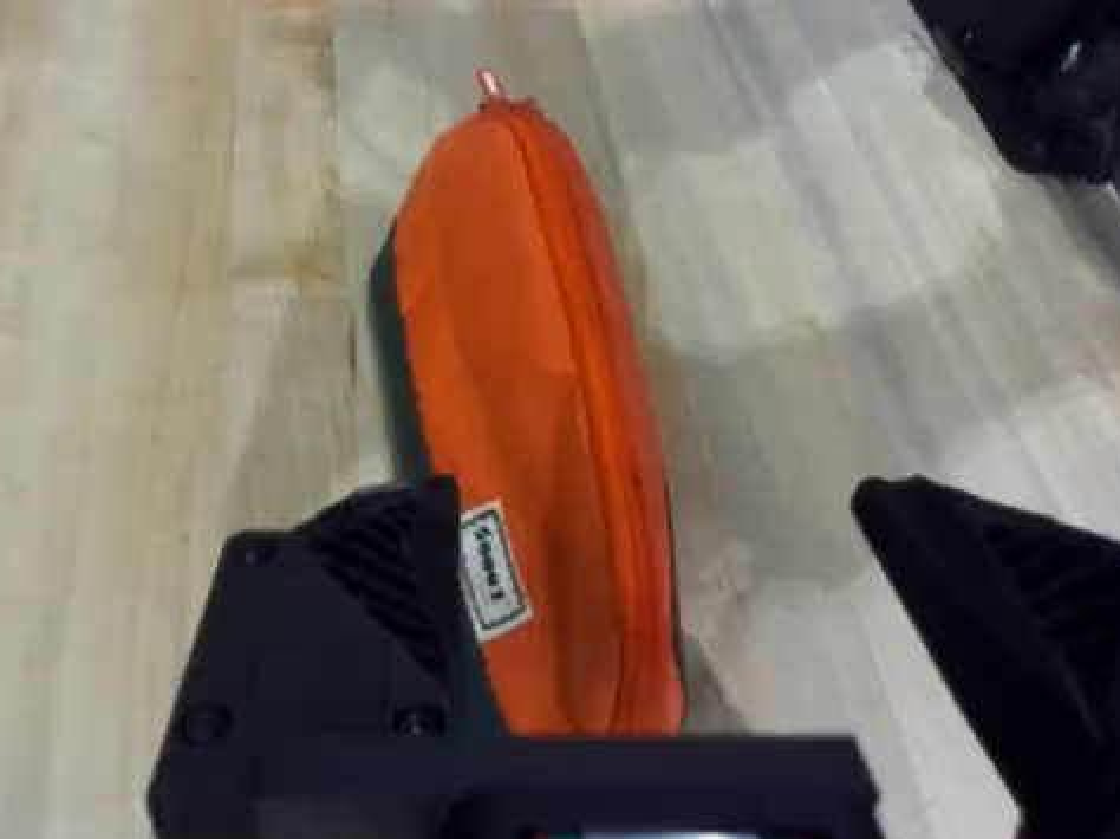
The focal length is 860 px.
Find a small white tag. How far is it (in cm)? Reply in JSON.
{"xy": [490, 575], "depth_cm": 24.8}
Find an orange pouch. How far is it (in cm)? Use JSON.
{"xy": [502, 317], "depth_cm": 25.4}
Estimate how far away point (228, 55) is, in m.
0.404
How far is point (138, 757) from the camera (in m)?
0.248
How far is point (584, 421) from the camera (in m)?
0.222
